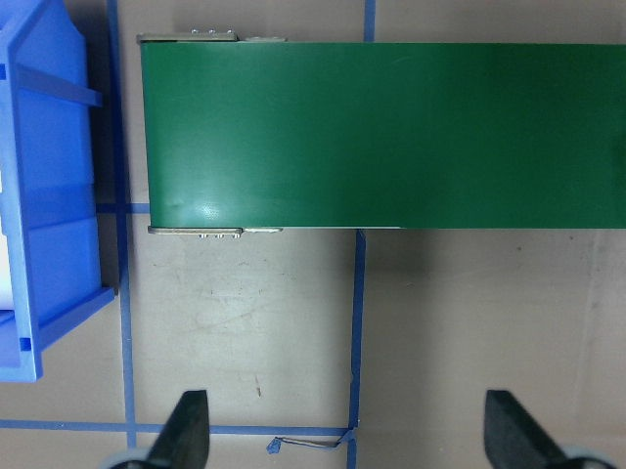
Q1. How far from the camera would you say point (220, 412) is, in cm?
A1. Maybe 48.7 cm.

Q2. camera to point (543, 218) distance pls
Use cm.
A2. The camera is 38.1 cm from point (543, 218).

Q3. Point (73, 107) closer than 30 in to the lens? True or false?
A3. True

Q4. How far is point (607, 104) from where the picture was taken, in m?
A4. The depth is 0.367 m.

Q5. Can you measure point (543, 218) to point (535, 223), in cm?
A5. It comes to 0.8 cm.

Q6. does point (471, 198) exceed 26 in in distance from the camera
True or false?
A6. False

